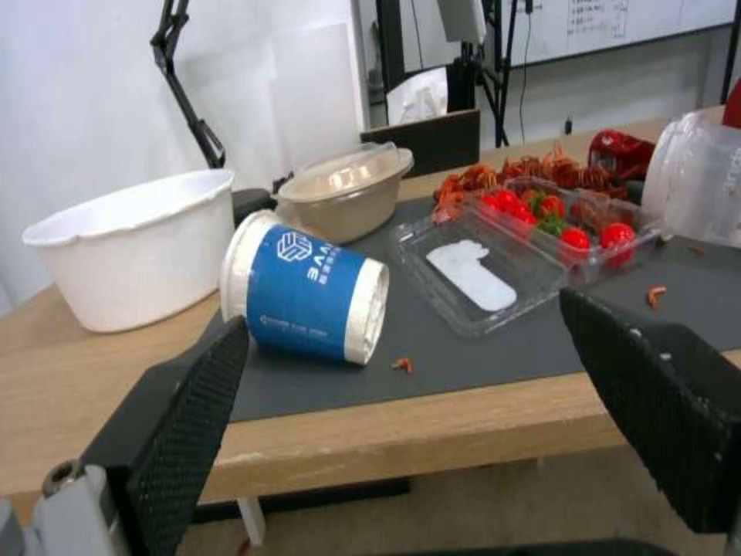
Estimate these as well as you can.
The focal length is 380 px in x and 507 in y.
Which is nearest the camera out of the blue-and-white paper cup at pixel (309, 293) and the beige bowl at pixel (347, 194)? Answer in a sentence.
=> It looks like the blue-and-white paper cup is nearer.
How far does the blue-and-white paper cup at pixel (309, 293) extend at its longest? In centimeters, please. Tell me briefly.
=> 13.0 cm end to end.
